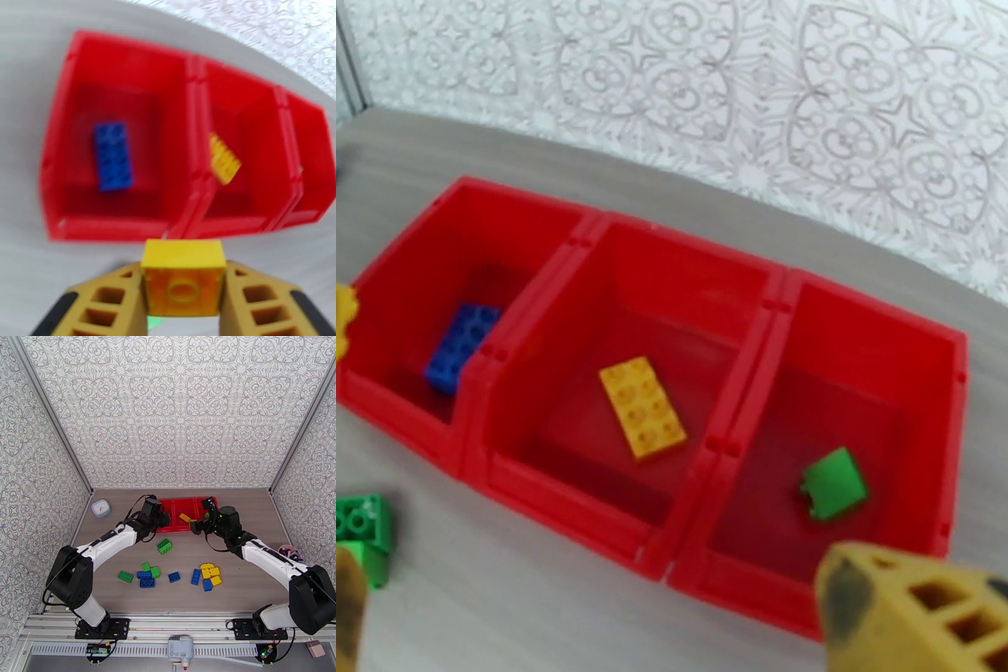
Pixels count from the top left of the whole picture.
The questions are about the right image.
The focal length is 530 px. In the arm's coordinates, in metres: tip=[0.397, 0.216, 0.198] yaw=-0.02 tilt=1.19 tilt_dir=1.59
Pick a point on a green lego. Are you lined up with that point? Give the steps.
Green lego: pixel (832, 482)
Where the gripper would land if lowered straight down: (638, 653)
Gap right in the image ≈ 0.110 m
Gap up in the image ≈ 0.079 m
Image right, in the arm's axes = (cos(yaw), sin(yaw)) = (cos(-0.02), sin(-0.02)) = (1.000, -0.020)
Image up, in the arm's axes = (-sin(yaw), cos(yaw)) = (0.020, 1.000)
Move = gap right × image right + gap up × image up = 0.110 × (1.000, -0.020) + 0.079 × (0.020, 1.000) = (0.112, 0.077) m
Goal = tip + move = (0.397, 0.216) + (0.112, 0.077) = (0.509, 0.293) m
Length of the move = √(0.112² + 0.077²) = 0.136 m
Lined up (within 0.02 m)? 0.136 ≥ 0.02, so no
